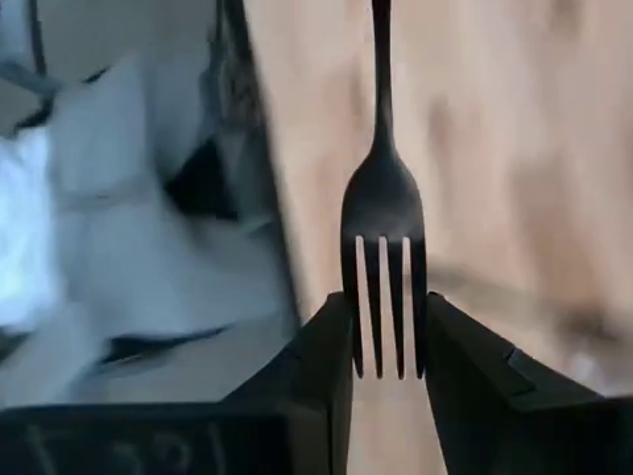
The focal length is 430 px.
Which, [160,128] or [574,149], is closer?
[574,149]

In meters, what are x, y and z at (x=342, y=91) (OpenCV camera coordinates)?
(0.023, -0.124, 0.361)

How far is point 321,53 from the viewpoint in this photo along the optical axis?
37.1 cm

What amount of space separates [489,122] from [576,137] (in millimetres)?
60

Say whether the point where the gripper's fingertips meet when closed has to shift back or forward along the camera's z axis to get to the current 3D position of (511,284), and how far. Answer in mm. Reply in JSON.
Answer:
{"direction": "forward", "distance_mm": 187}

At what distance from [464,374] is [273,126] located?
35.2 cm

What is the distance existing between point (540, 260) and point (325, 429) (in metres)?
0.280

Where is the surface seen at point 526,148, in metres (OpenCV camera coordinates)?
(0.150, -0.064, 0.292)

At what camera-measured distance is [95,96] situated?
0.702 m

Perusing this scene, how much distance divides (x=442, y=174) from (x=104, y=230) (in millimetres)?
530

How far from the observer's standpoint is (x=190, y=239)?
2.196 ft

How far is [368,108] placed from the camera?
349 millimetres

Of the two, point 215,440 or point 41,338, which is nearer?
point 215,440

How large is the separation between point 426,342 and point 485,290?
236 millimetres

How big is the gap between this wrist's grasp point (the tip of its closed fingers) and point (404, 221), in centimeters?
2.4

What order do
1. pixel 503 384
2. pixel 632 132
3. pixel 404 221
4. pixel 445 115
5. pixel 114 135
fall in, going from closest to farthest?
pixel 503 384
pixel 404 221
pixel 632 132
pixel 445 115
pixel 114 135

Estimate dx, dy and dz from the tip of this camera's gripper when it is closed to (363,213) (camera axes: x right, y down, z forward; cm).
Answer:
(-0.7, -2.5, 0.7)

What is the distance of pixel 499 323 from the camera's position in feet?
0.978

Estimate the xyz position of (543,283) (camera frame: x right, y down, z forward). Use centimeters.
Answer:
(15.9, 3.2, 28.5)

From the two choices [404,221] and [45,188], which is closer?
[404,221]

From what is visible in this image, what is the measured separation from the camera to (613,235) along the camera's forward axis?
266 mm

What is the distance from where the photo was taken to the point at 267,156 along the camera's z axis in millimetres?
395

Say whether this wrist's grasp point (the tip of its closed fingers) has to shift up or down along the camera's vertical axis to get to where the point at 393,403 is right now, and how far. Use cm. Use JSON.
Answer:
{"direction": "down", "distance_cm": 11.2}

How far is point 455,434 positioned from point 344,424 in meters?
0.020

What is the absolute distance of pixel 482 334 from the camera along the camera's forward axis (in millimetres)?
78

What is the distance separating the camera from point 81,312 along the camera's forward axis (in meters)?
0.629

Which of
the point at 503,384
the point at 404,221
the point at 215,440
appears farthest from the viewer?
the point at 404,221
